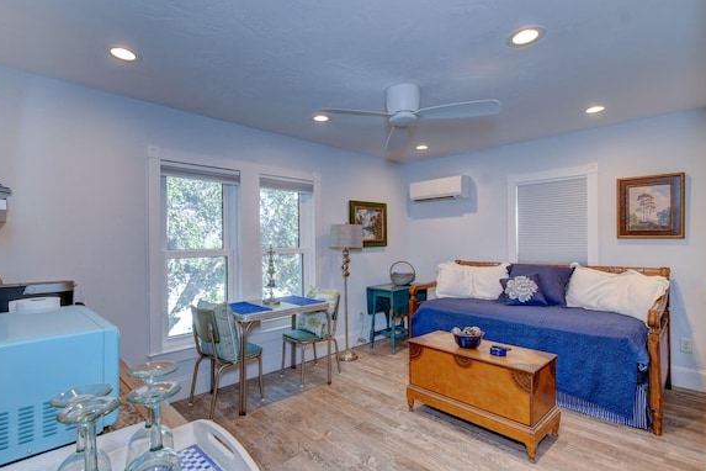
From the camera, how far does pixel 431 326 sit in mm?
3650

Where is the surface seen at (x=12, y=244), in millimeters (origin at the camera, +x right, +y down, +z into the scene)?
(-2139, 59, 2247)

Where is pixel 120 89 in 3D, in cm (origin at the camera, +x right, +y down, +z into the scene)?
(-167, -104, 261)

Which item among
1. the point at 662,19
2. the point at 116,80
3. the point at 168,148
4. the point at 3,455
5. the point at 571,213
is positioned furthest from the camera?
the point at 571,213

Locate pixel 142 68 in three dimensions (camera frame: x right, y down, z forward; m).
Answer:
(-1.32, -1.05, 2.29)

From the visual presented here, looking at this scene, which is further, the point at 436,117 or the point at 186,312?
the point at 186,312

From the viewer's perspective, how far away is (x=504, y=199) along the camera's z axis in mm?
4295

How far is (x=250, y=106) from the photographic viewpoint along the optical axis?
2959mm

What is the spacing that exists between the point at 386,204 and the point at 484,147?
1.37 meters

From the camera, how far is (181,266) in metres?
3.15

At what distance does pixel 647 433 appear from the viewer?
2500 mm

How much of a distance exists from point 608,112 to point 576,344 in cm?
198

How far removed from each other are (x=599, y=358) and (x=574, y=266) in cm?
119

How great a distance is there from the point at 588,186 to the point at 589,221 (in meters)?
0.34

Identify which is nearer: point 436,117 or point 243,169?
point 436,117

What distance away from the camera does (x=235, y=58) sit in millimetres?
2192

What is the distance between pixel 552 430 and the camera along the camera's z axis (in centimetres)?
244

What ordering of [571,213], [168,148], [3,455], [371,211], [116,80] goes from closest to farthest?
[3,455] → [116,80] → [168,148] → [571,213] → [371,211]

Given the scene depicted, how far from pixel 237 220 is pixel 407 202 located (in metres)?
2.58

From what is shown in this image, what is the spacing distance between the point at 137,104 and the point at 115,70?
0.51 meters

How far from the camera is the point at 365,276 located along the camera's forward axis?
4.65 m

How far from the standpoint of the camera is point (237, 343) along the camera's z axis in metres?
2.70

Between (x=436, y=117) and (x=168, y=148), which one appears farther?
(x=168, y=148)
